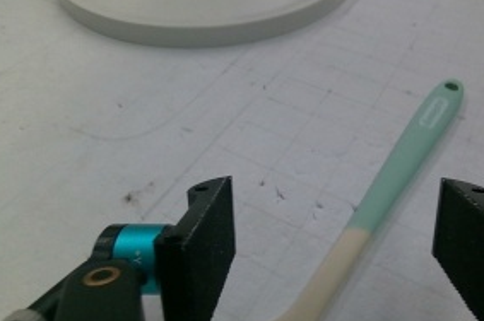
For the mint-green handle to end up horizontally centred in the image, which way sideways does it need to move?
Left

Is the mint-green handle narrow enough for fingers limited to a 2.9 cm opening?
Yep

